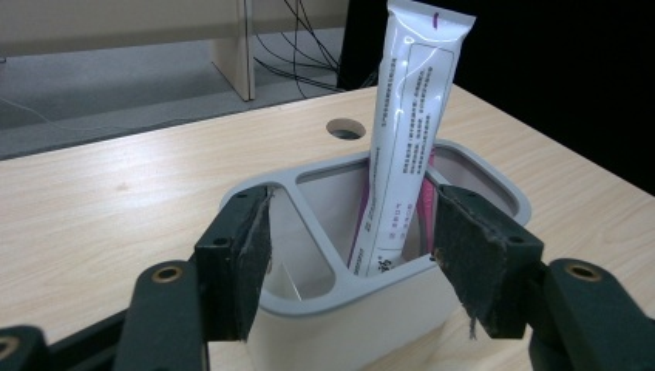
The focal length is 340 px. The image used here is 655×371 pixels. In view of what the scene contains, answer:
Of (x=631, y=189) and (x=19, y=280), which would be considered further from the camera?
(x=631, y=189)

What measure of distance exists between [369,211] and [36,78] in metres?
2.164

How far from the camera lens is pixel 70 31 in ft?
3.878

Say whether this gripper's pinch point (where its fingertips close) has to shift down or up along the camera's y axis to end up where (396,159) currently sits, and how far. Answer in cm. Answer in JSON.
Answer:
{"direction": "up", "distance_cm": 2.0}

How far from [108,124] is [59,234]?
1.430 meters

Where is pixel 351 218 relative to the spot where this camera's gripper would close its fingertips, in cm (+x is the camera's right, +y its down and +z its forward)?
(0.5, 1.3, 9.3)

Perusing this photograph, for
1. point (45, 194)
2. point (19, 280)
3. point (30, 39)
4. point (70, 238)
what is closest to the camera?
point (19, 280)

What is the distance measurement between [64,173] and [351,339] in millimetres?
312

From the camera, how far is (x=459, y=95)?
0.527 metres

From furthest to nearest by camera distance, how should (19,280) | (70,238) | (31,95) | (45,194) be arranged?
(31,95) → (45,194) → (70,238) → (19,280)

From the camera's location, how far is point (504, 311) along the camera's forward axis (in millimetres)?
73

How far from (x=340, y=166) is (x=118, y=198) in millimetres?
225

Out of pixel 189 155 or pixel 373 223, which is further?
pixel 189 155

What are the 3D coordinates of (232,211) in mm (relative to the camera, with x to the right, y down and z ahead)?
(-24, 6, 86)

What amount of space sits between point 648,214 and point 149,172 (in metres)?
0.519

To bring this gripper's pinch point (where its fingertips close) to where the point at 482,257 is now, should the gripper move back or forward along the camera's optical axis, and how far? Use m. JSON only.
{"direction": "back", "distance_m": 0.035}

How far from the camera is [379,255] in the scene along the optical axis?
0.184 meters

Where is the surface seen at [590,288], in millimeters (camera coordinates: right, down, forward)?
(48, 19, 60)

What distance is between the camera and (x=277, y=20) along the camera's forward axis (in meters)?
1.547

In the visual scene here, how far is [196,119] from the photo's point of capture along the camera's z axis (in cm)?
155.0

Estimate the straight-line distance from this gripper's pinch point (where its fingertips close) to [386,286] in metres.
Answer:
0.038

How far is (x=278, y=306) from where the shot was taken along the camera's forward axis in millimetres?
117

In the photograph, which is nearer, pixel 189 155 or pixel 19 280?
pixel 19 280

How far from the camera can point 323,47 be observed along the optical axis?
2.080 metres

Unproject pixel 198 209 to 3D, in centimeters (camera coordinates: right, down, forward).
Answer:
(-11.4, 2.1, 29.6)

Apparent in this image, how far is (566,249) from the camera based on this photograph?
307 millimetres

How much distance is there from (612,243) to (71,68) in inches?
90.40
